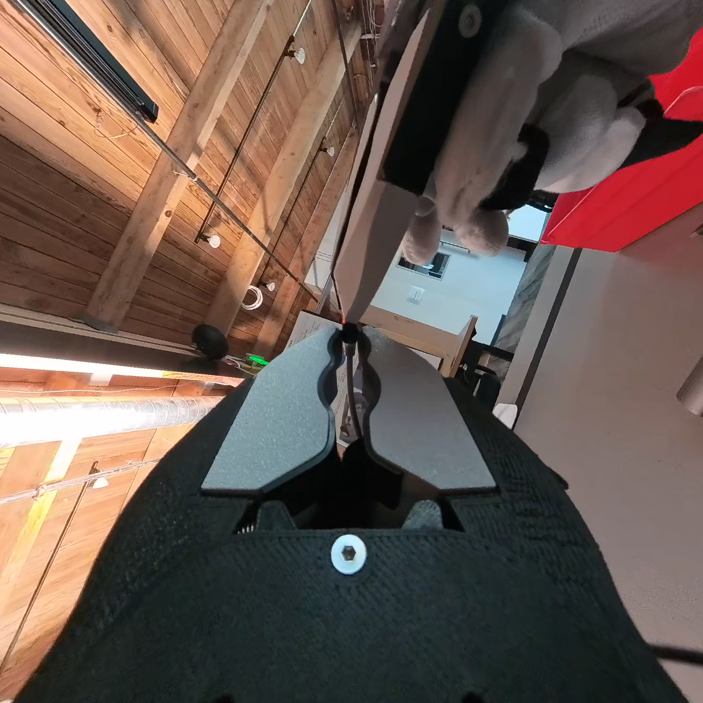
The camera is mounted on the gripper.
Q: I need to know which is nearer the camera, the point at 679,652 or the point at 470,167.
a) the point at 470,167
b) the point at 679,652
A: a) the point at 470,167
Q: Measure the straight-line distance from the point at 34,652 to the point at 479,417.
a) 5.327 m
b) 3.528 m
c) 8.042 m
A: a) 5.327 m
Q: Farther one, the point at 658,644 or the point at 24,592?
a) the point at 24,592
b) the point at 658,644
A: a) the point at 24,592
Q: i need the depth for the point at 34,652
a) 3.000 m
b) 1.505 m
c) 0.755 m
d) 5.981 m
A: a) 3.000 m
Q: Which is the far one, the point at 417,702 or the point at 479,417?
a) the point at 417,702
b) the point at 479,417
A: b) the point at 479,417
Q: The point at 417,702 from the point at 470,167, distance?
a) 0.188 m
b) 0.111 m
A: b) 0.111 m
